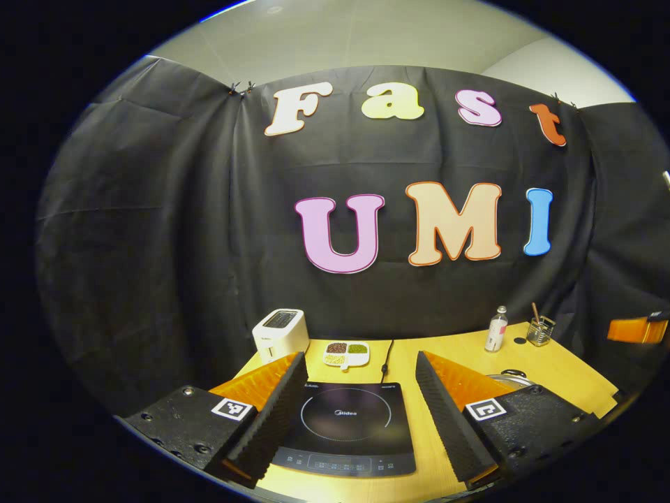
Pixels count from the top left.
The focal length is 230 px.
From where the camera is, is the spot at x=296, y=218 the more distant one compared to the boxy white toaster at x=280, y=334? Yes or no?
Yes.

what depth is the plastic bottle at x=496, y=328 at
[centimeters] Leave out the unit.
53.1

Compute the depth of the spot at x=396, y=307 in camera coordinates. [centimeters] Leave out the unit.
76.9

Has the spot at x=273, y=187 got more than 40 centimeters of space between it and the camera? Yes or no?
Yes.

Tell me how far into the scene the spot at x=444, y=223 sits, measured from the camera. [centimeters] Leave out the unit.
69.0

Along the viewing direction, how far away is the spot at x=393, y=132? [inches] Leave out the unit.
27.6

